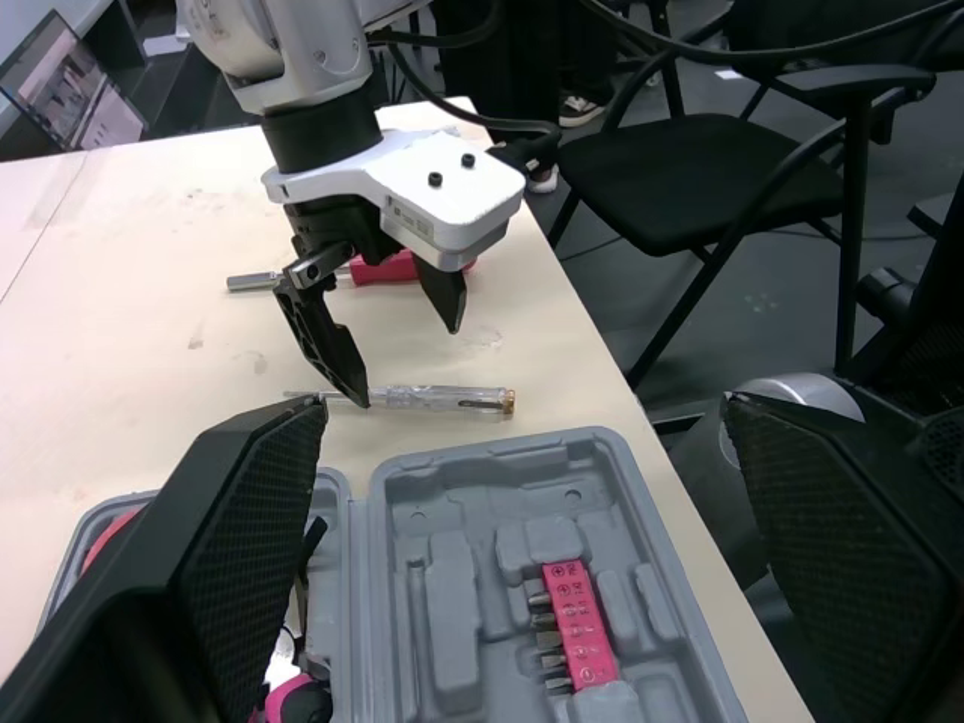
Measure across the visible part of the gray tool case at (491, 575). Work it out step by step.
Actual size ≈ 14.5 cm
Edges: (309, 575), (684, 575)
Size in the image = 684 − 309 = 375 px
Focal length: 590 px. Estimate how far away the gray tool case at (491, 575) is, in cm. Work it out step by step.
Distance = focal length × actual size / size in the image = 590 × 14.5 / 375 = 22.8 cm
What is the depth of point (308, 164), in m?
0.237
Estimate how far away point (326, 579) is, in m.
0.232
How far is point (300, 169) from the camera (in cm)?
23.9
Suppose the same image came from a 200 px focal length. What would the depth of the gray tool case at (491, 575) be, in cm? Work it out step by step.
Distance = focal length × actual size / size in the image = 200 × 14.5 / 375 = 7.7 cm
